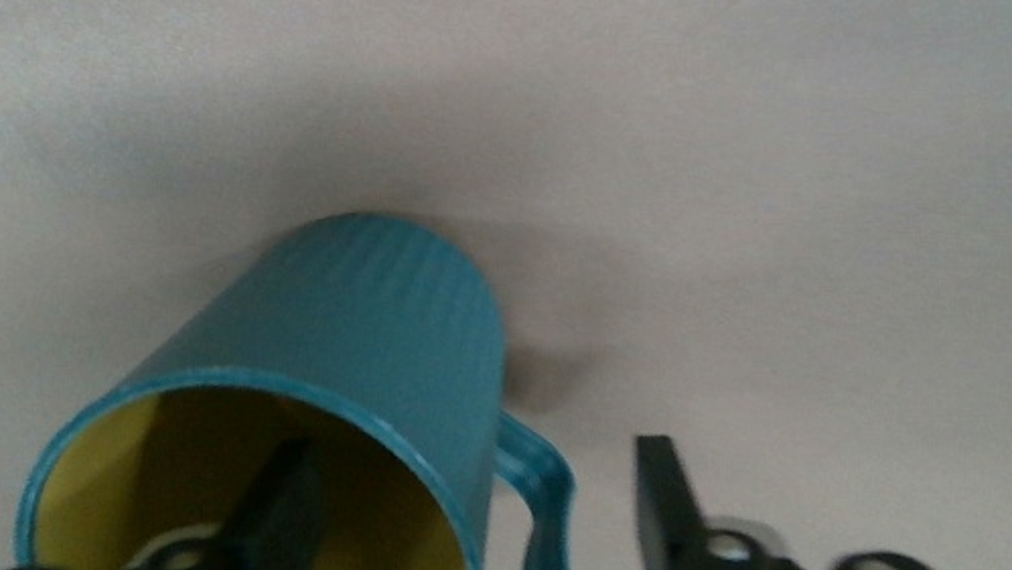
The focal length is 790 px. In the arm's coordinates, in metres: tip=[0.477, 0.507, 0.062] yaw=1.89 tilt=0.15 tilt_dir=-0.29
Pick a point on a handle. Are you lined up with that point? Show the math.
Handle: pixel (544, 544)
Spot straight below the gripper: (476, 469)
Error right in the image ≈ 0.012 m
Error up in the image ≈ -0.036 m
Image right, in the arm's axes = (cos(yaw), sin(yaw)) = (cos(1.89), sin(1.89)) = (-0.314, 0.949)
Image up, in the arm's axes = (-sin(yaw), cos(yaw)) = (-0.949, -0.314)
Move = error right × image right + error up × image up = 0.012 × (-0.314, 0.949) + (-0.036) × (-0.949, -0.314) = (0.030, 0.023) m
Target = tip + move = (0.477, 0.507) + (0.030, 0.023) = (0.507, 0.530) m
Distance to move = √(0.030² + 0.023²) = 0.038 m
Lined up (within 0.02 m)? 0.038 ≥ 0.02, so no
